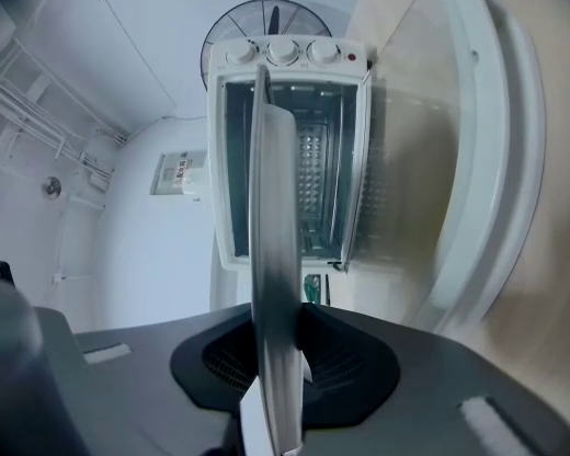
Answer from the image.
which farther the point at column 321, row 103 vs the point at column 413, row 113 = The point at column 321, row 103.
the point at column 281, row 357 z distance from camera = 8 centimetres.
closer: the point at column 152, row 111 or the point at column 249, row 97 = The point at column 249, row 97.
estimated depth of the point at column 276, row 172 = 8 centimetres.
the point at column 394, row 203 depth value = 19 centimetres.
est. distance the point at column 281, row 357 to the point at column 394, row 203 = 21 centimetres.
